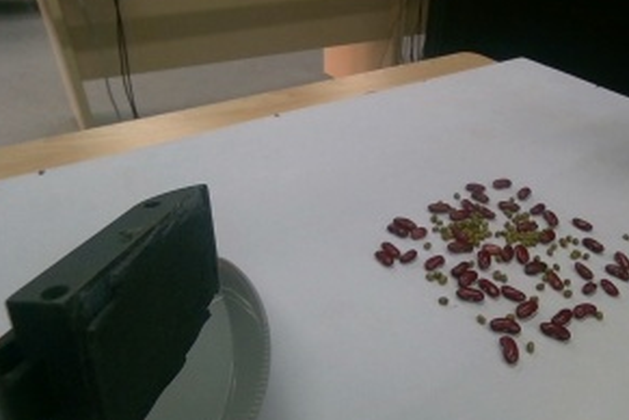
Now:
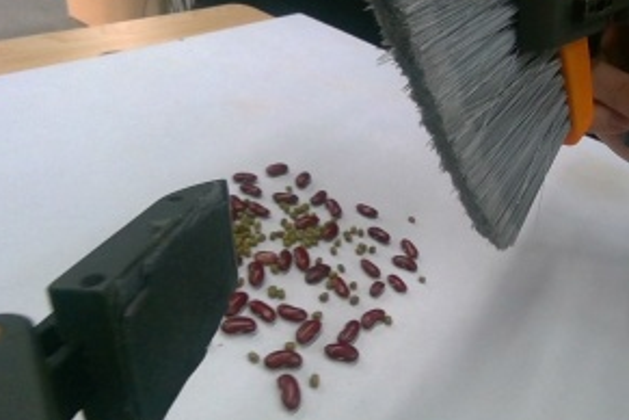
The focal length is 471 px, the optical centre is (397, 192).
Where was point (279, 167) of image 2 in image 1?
[504, 182]
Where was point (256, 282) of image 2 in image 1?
[484, 266]
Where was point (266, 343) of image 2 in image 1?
[492, 311]
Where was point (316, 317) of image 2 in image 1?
[533, 300]
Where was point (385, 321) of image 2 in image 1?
[596, 315]
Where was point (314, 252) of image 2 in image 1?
[532, 251]
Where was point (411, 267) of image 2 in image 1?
[624, 276]
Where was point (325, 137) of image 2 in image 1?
[543, 161]
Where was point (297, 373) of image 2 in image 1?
[516, 338]
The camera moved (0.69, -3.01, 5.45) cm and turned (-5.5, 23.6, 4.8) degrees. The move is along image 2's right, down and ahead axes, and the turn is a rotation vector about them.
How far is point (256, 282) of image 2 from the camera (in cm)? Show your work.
Match in image 1: (484, 266)
Lens distortion: small
Corrected for the turn = (484, 266) rotated by (5.5, -23.6, -4.8) degrees = (291, 221)
Shift in y = 221 - 282 = -61 px
Pixels from centre = 221 - 192 = 29 px
Depth = (focal length * move down - pixels from centre * move ahead) / shift = (471 * (-3.01) - 29 * 5.45) / (-61) = (-1417.71 - 158.05) / (-61) = -1575.76 / (-61) = 25.8 cm
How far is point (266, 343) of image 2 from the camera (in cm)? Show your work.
Match in image 1: (492, 311)
Lens distortion: small
Corrected for the turn = (492, 311) rotated by (5.5, -23.6, -4.8) degrees = (303, 263)
Shift in y = 263 - 343 = -80 px
Pixels from centre = 263 - 192 = 71 px
Depth = (focal length * move down - pixels from centre * move ahead) / shift = (471 * (-3.01) - 71 * 5.45) / (-80) = (-1417.71 - 386.95) / (-80) = -1804.66 / (-80) = 22.6 cm
